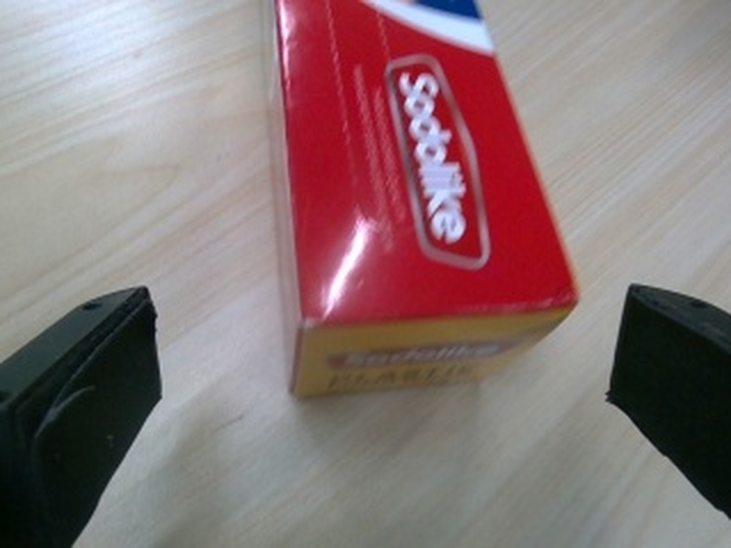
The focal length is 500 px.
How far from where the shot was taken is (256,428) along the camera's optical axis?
12.1 centimetres

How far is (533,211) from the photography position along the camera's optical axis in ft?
0.344

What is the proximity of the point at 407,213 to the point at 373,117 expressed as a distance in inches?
0.98

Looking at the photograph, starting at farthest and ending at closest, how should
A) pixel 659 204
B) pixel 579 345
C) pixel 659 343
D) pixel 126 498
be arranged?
1. pixel 659 204
2. pixel 579 345
3. pixel 126 498
4. pixel 659 343

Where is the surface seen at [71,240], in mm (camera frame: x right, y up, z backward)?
(-83, 9, -135)

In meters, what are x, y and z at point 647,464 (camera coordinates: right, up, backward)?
(0.073, -0.050, -0.133)

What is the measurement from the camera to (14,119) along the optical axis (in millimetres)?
149

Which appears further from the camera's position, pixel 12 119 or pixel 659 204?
pixel 659 204

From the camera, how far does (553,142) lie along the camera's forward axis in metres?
0.177

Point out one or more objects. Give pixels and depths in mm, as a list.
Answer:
- box (423, 192): 102 mm

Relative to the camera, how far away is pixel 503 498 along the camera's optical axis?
0.123 meters

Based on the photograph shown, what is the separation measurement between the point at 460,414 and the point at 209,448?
0.064 meters

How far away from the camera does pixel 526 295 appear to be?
96 millimetres

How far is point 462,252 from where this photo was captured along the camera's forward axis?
3.85 inches

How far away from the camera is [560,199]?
6.56 inches

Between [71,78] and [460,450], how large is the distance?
0.548 ft

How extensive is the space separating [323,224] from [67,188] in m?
0.094

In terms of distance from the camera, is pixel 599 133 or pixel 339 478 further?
pixel 599 133
